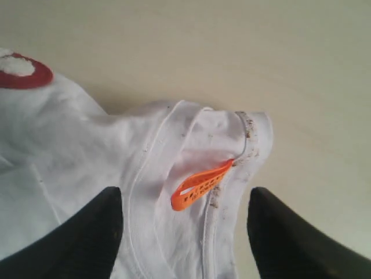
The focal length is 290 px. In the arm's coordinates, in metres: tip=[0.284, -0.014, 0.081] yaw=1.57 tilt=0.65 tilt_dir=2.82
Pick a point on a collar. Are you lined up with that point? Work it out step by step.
Collar: at (148, 146)
Going straight down, the gripper lands at: (154, 205)
Offset right in the image ≈ -0.011 m
Offset up in the image ≈ 0.036 m
Image right, in the arm's axes = (cos(yaw), sin(yaw)) = (cos(1.57), sin(1.57)) = (0.001, 1.000)
Image up, in the arm's axes = (-sin(yaw), cos(yaw)) = (-1.000, 0.001)
Move = offset right × image right + offset up × image up = -0.011 × (0.001, 1.000) + 0.036 × (-1.000, 0.001) = (-0.036, -0.011) m
Target = tip + move = (0.284, -0.014) + (-0.036, -0.011) = (0.248, -0.025) m
Length of the move = √((-0.036)² + (-0.011)²) = 0.038 m
Lined up (within 0.02 m)? 0.038 ≥ 0.02, so no
